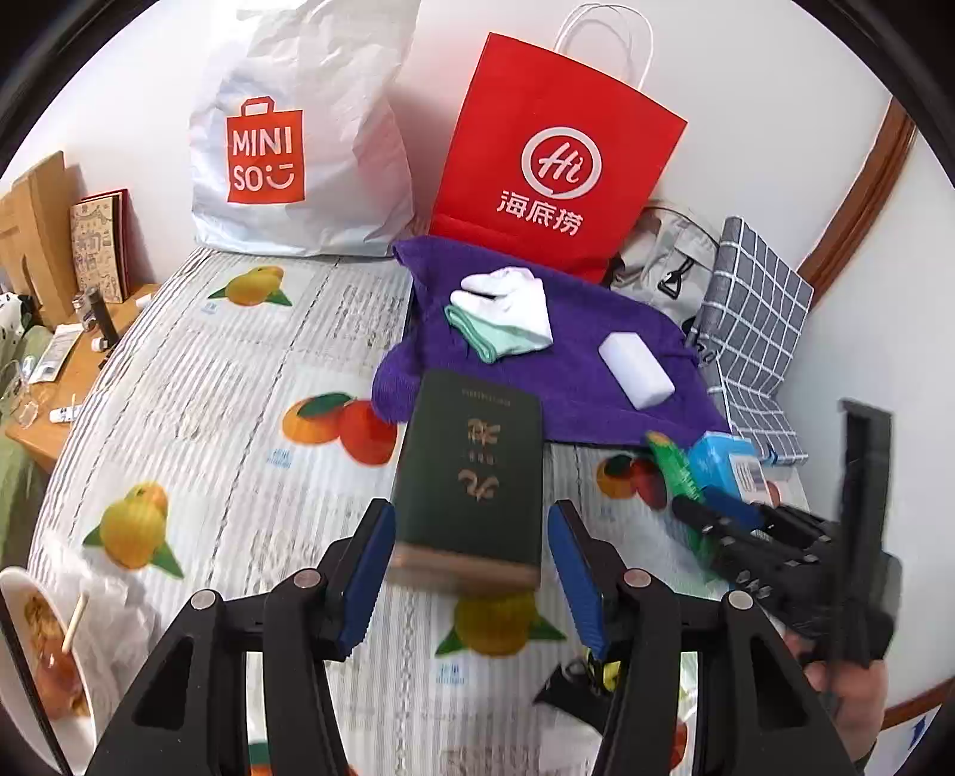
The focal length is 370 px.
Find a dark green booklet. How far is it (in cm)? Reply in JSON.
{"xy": [465, 499], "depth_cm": 17.6}
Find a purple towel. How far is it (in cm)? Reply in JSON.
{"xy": [585, 405], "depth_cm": 27.9}
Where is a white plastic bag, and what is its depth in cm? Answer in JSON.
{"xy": [299, 163], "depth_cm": 22.5}
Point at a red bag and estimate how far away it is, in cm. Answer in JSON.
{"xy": [558, 154], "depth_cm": 29.8}
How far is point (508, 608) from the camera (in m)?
0.208
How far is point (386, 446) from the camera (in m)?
0.248
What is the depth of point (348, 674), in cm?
15.7
